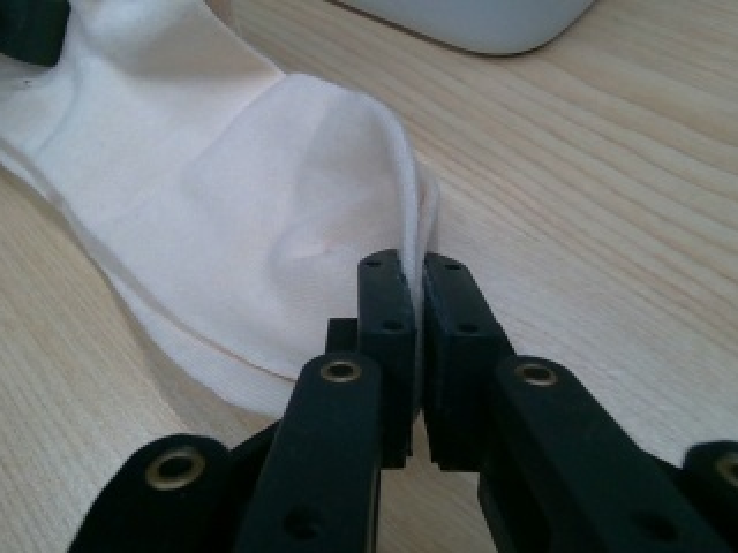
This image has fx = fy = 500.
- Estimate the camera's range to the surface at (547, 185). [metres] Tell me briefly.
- It's roughly 0.150 m from the lens.
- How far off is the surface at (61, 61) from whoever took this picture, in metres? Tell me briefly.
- 0.167 m or so.
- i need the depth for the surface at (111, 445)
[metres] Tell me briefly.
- Around 0.121 m.
